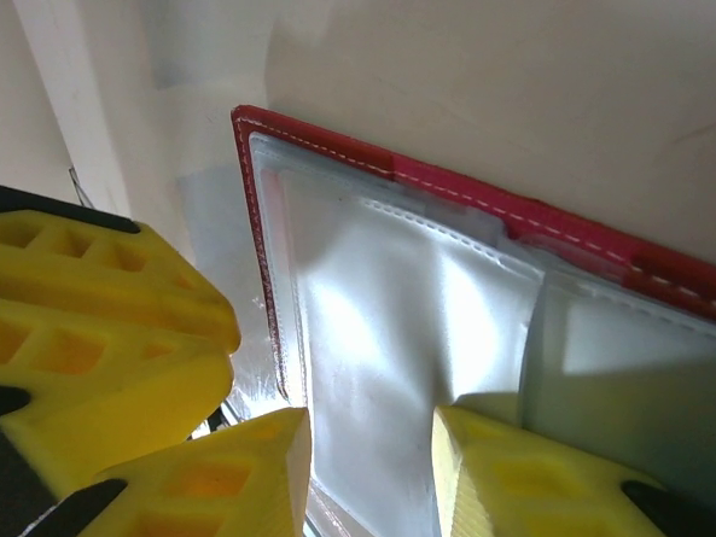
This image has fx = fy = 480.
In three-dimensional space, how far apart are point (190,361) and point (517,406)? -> about 6.2 centimetres
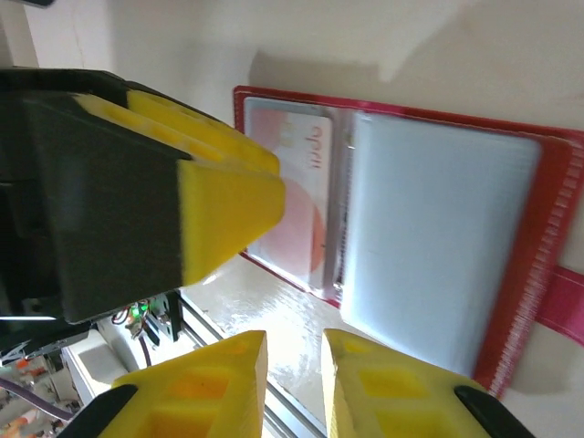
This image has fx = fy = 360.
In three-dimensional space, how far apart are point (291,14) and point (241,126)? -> about 6.4 centimetres
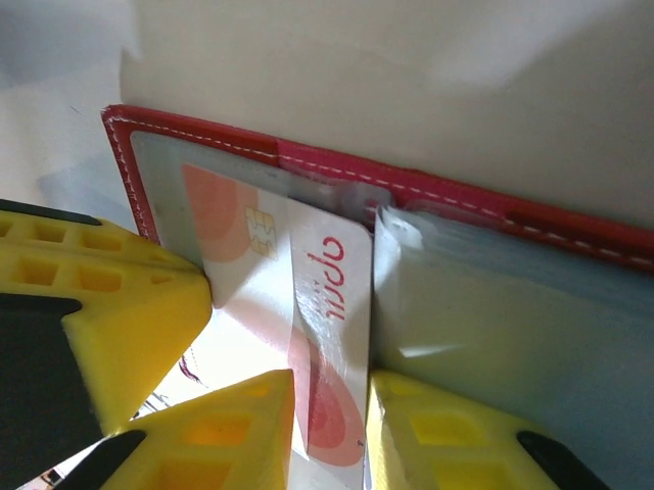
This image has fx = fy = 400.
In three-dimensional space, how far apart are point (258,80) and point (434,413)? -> about 6.7 centimetres
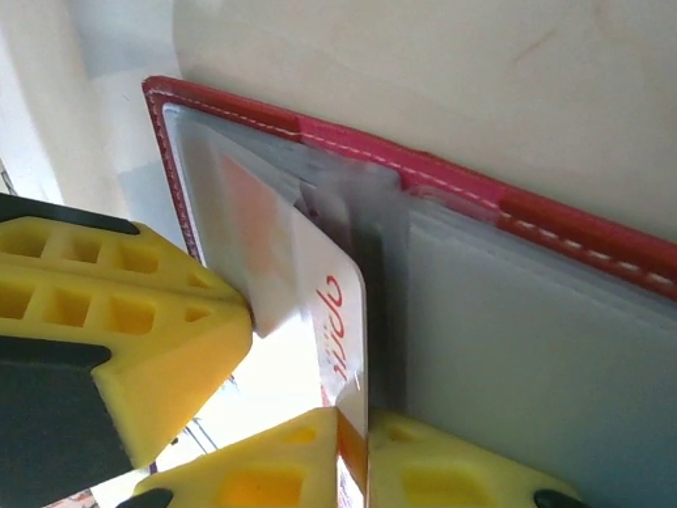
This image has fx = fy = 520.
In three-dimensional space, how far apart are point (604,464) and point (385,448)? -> about 2.9 centimetres
